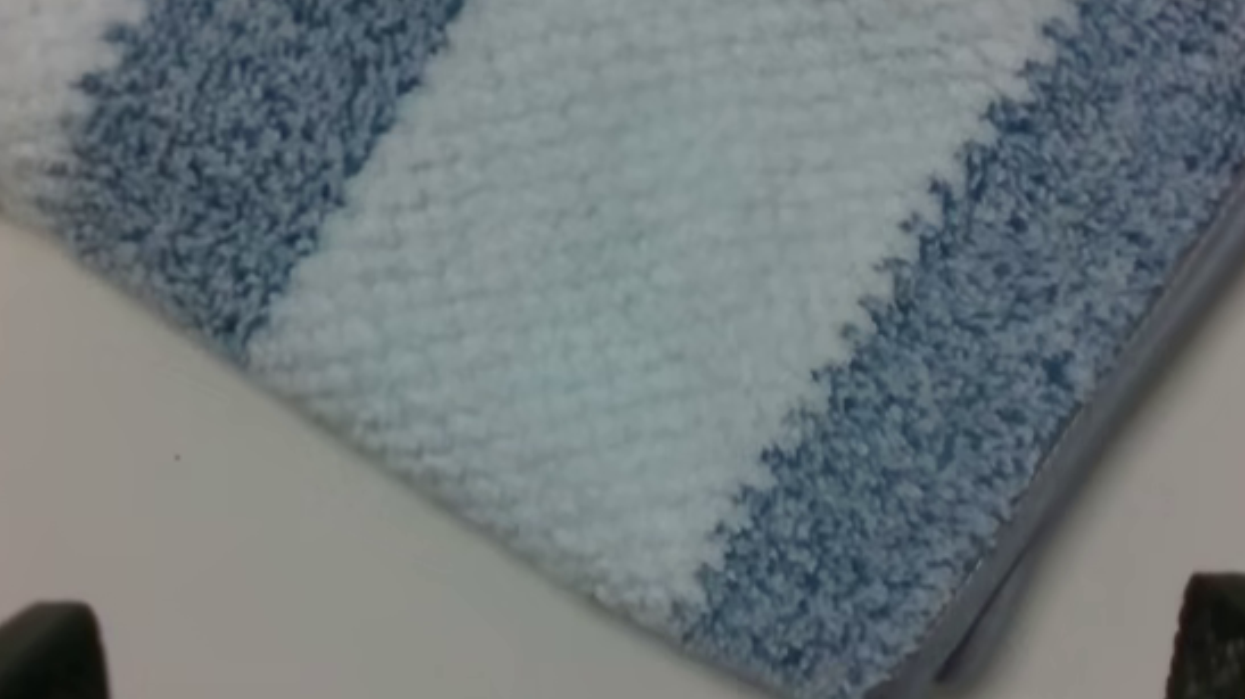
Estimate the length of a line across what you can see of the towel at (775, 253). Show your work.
Real size: about 21.2 cm
Endpoints: (78, 253), (1243, 253)
Apparent size = 1243 - 78 = 1165 px
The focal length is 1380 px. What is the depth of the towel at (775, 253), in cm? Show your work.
Depth = focal length * real size / apparent size = 1380 * 21.2 / 1165 = 25.1 cm
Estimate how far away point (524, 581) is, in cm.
27.4
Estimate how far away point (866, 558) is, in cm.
24.5
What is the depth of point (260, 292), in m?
0.25
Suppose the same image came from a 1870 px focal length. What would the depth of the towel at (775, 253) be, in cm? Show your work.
Depth = focal length * real size / apparent size = 1870 * 21.2 / 1165 = 34.0 cm
